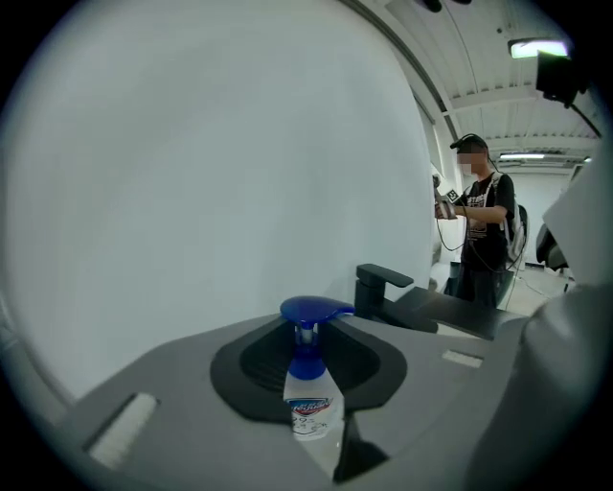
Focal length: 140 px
**Question:** Estimate depth: the surface at (x=363, y=158).
**Answer:** 28.0 cm.

**Question:** Estimate depth: the surface at (x=427, y=246).
**Answer:** 56.5 cm.

**Question:** Estimate depth: the surface at (x=380, y=189).
**Answer:** 32.0 cm.

**Question:** Estimate depth: the surface at (x=432, y=198).
**Answer:** 58.9 cm.

**Question:** Estimate depth: the surface at (x=357, y=231).
**Answer:** 28.4 cm.

**Question:** Estimate depth: the surface at (x=186, y=280).
**Answer:** 13.9 cm.

**Question:** The surface at (x=301, y=131): less than 10 cm from camera? Reply YES or NO.
**Answer:** NO.

**Question:** Estimate the true distance between the surface at (x=186, y=280) and the surface at (x=357, y=231).
**Answer:** 29.3 cm.

